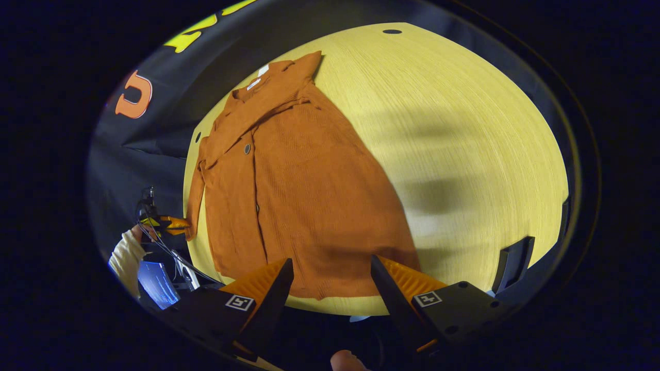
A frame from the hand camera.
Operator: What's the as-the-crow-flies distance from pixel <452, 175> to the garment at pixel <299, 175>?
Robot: The distance separating pixel <452, 175> and the garment at pixel <299, 175> is roughly 193 mm.
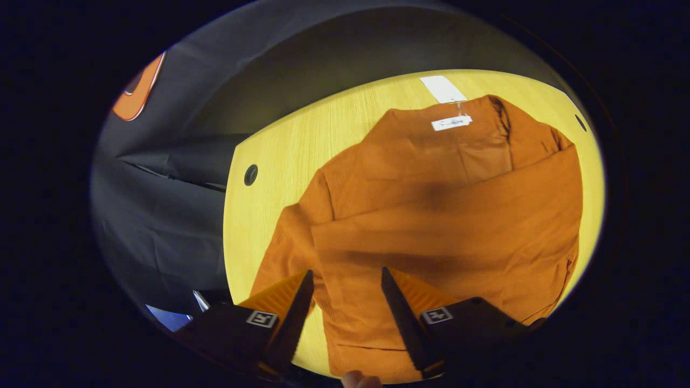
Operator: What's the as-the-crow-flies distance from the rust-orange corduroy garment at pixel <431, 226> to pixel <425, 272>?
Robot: The distance separating the rust-orange corduroy garment at pixel <431, 226> and pixel <425, 272> is roughly 57 mm.
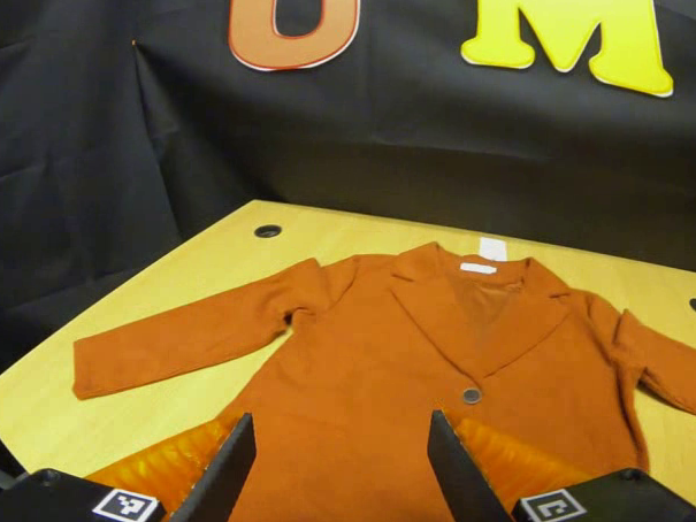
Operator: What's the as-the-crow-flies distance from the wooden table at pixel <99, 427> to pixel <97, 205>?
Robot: The distance separating the wooden table at pixel <99, 427> and pixel <97, 205> is roughly 673 mm.
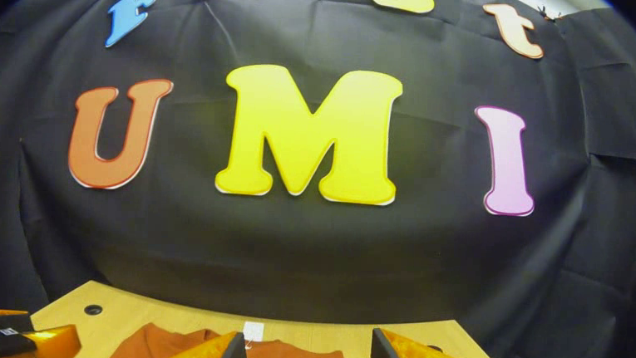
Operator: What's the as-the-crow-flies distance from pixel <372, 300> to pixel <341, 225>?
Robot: The distance separating pixel <372, 300> and pixel <341, 225> is roughly 239 mm.
